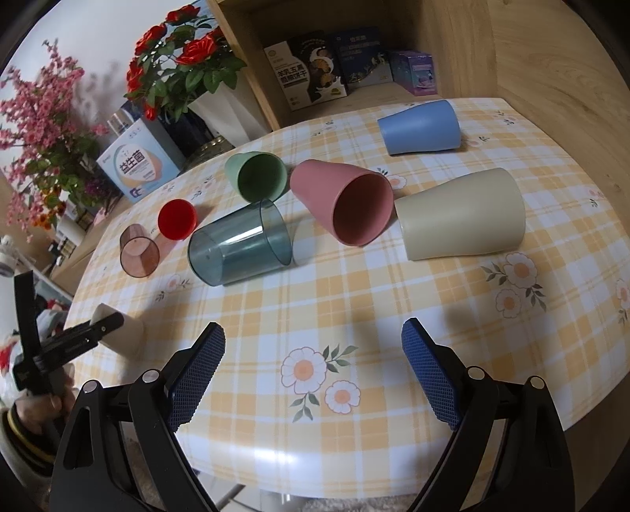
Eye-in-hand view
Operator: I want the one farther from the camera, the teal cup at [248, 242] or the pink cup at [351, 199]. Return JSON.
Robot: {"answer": "pink cup"}
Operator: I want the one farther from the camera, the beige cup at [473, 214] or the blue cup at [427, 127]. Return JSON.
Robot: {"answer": "blue cup"}
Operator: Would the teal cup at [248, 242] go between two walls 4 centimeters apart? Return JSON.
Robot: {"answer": false}
